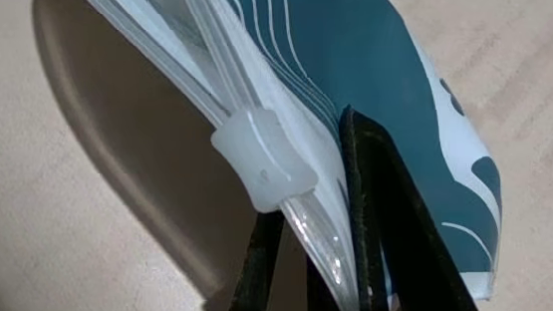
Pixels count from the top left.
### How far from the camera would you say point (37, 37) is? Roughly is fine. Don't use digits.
one hundred seventy-seven millimetres

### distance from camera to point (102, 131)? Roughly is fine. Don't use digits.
one hundred sixty-nine millimetres

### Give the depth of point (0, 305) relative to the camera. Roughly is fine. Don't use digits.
one hundred sixty-two millimetres

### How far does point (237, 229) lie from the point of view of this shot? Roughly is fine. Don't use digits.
one hundred sixty-three millimetres

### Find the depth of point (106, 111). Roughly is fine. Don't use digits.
one hundred seventy-one millimetres

